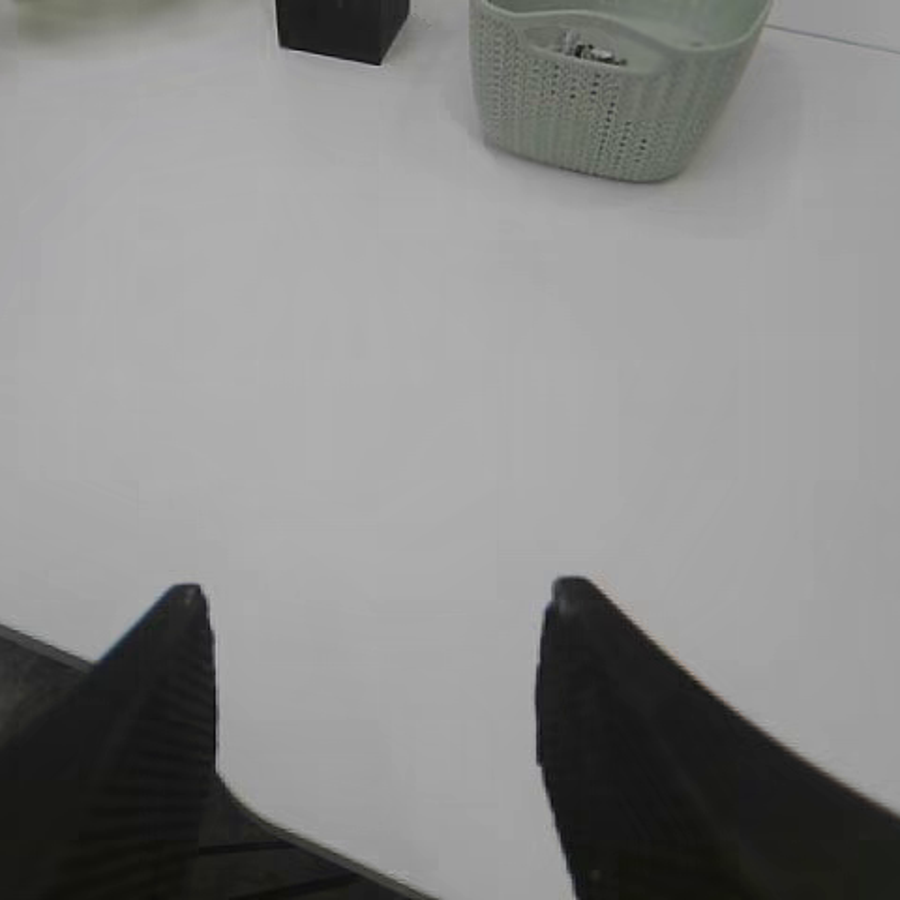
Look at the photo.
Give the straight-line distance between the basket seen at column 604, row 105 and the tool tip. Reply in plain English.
42.7 centimeters, roughly.

